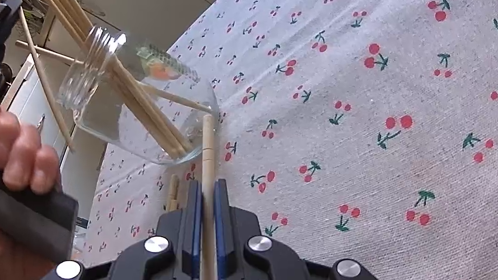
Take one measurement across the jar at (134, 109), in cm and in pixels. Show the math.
True span ~ 8.2 cm
Opposite edges: (117, 146), (164, 51)
Apparent span = sqrt((164 - 117)**2 + (146 - 51)**2) = 106 px
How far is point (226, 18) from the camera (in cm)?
30.7
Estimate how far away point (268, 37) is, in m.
0.223
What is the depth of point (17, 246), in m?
0.127
